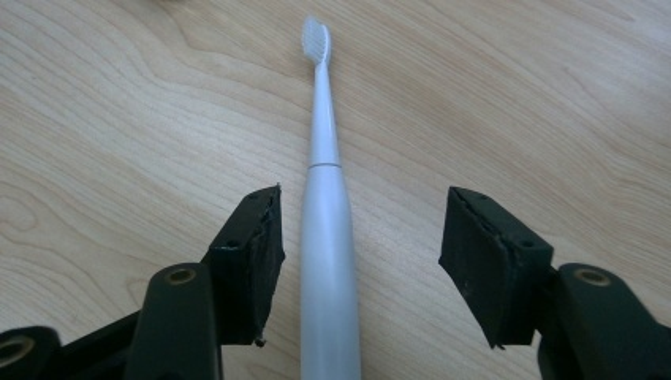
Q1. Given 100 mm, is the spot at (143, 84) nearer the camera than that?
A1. No

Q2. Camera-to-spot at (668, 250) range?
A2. 178 mm

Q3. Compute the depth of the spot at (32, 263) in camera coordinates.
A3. 157 mm

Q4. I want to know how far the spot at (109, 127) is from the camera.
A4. 176 mm

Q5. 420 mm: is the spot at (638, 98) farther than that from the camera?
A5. No

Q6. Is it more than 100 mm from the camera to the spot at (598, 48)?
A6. Yes

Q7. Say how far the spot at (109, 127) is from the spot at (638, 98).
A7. 296 mm

